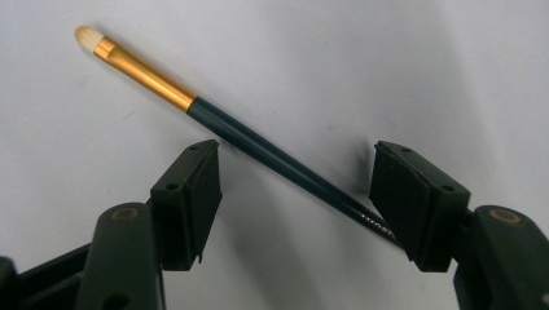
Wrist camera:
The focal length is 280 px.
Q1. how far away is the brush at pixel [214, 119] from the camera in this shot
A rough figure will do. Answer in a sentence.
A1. It's roughly 9 cm from the lens.

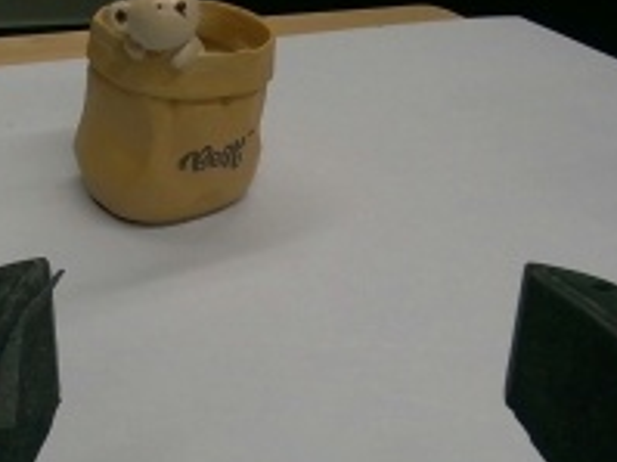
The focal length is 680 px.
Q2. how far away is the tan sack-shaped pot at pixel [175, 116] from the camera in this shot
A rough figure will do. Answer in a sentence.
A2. It's roughly 27 cm from the lens.

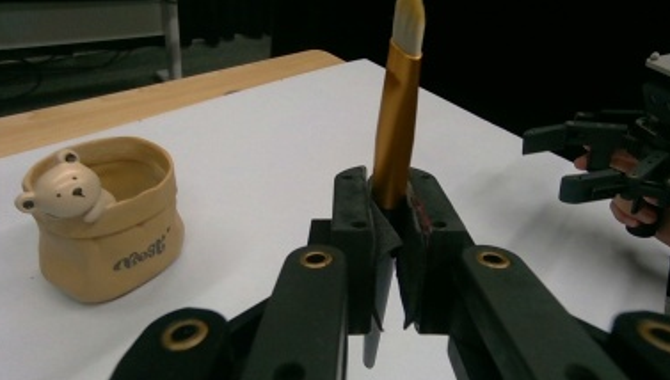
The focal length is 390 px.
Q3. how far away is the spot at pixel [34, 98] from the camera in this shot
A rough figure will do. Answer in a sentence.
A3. It's roughly 154 cm from the lens.

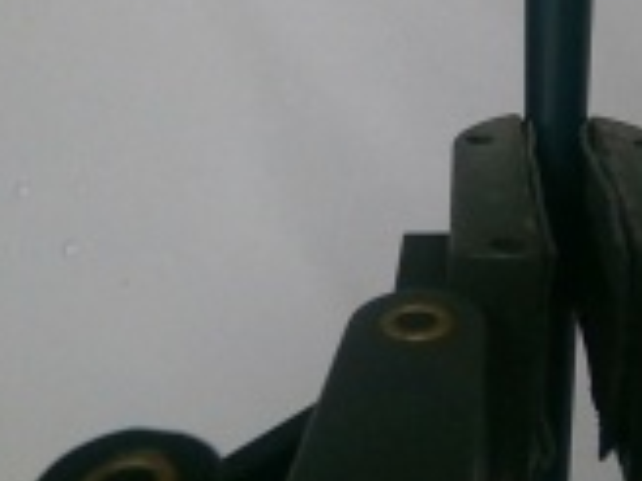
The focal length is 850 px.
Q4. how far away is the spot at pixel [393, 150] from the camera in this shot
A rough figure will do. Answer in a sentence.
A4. It's roughly 18 cm from the lens.

